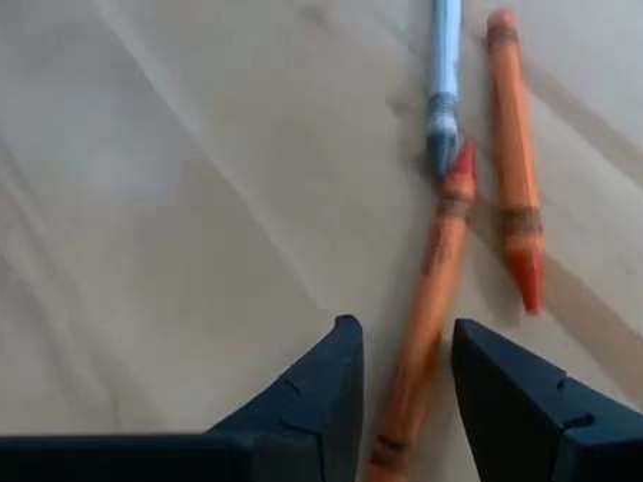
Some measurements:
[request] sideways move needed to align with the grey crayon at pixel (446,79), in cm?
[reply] 1.1 cm to the right
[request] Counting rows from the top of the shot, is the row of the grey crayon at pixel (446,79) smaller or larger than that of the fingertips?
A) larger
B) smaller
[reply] B
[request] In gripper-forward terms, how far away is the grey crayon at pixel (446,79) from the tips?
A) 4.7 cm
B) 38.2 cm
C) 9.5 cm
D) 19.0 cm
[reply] A
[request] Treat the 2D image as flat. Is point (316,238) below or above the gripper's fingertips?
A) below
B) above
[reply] B
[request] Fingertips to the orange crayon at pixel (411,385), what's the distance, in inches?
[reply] 0.4 in
